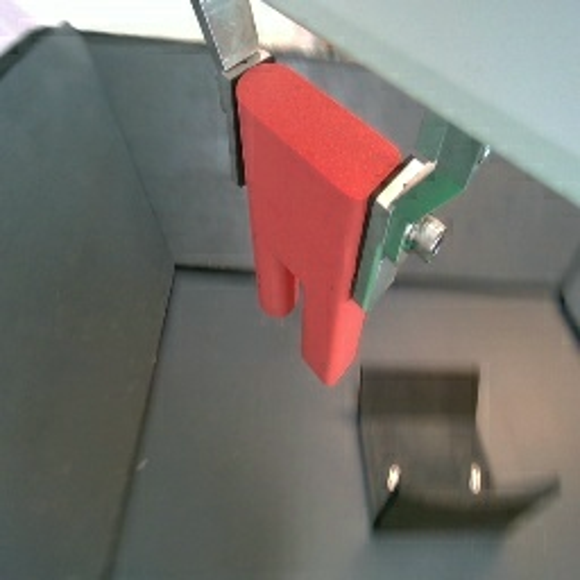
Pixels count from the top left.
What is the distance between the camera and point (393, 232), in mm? 108 mm.
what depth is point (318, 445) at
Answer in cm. Looks like 33.4 cm.
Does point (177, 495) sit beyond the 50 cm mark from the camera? no
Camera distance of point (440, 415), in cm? The camera is 34.8 cm from point (440, 415).
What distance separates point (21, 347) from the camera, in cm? Maybe 25.8 cm.
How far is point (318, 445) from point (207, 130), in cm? About 29.8 cm, straight-line.
